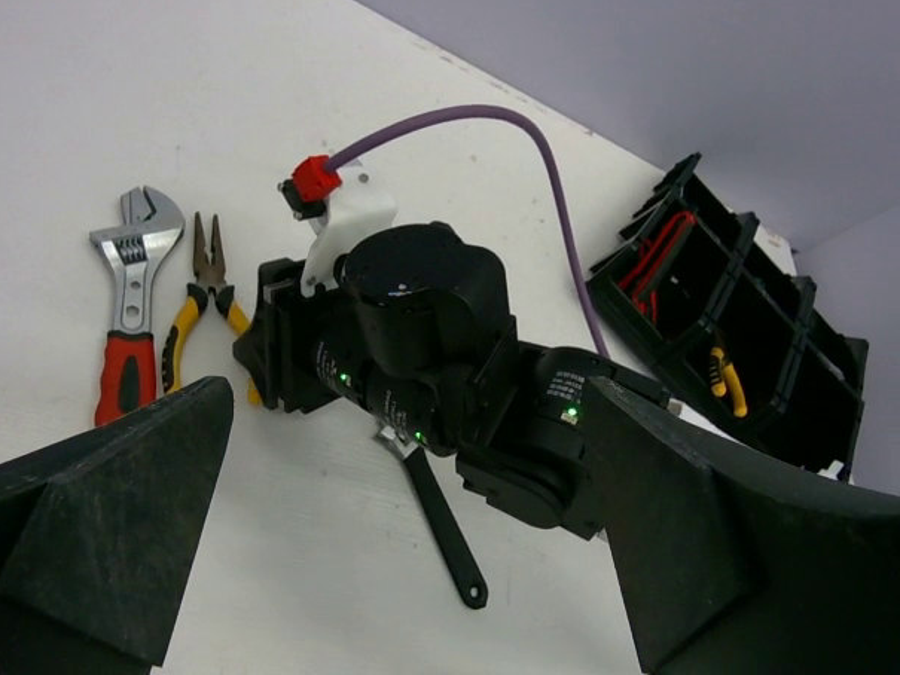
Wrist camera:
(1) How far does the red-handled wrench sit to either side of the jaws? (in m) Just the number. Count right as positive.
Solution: -0.209
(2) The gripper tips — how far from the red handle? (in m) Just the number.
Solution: 0.302
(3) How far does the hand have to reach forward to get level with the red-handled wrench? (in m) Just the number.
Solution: 0.231
